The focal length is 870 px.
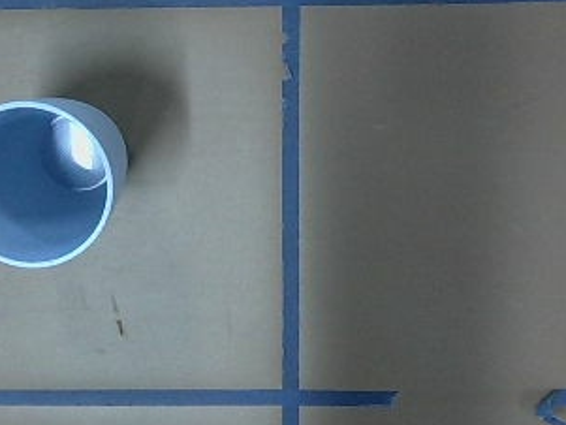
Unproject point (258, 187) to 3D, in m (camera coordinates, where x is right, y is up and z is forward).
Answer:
(-0.014, 0.015, 0.505)

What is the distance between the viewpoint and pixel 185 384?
53.2 cm

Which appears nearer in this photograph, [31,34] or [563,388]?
[31,34]

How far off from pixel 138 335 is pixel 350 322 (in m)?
0.127

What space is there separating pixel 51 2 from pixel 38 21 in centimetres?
1.3

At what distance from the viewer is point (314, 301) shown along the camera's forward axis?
0.521 meters

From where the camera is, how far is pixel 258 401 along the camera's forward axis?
53.4 centimetres

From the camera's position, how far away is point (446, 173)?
0.504m

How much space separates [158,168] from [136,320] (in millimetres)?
94

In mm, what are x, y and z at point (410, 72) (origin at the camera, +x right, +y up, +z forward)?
(72, 79, 491)

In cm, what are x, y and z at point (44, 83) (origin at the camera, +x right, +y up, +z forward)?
(-13.7, 7.4, 49.1)

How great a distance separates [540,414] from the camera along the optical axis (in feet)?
1.764

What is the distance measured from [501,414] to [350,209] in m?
0.155

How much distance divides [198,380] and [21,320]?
112 millimetres

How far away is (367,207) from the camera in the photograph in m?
0.508

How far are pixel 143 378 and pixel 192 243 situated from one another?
89 millimetres

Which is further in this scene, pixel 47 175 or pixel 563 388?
pixel 563 388

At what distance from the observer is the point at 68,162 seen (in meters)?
0.499

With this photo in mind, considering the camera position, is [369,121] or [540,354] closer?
[369,121]

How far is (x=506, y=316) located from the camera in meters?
0.524

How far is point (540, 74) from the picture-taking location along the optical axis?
492 millimetres
